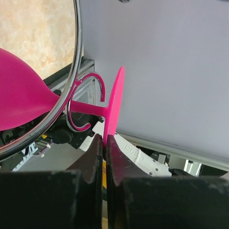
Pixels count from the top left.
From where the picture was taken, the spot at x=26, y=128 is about 39.3cm away.
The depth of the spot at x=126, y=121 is 75.4cm.
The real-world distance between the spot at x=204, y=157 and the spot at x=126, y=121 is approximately 31.6cm.
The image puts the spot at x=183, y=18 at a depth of 50.8cm.
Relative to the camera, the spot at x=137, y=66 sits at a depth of 61.9cm.
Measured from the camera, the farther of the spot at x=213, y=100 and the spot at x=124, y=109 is the spot at x=124, y=109.
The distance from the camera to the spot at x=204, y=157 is 70.3cm.
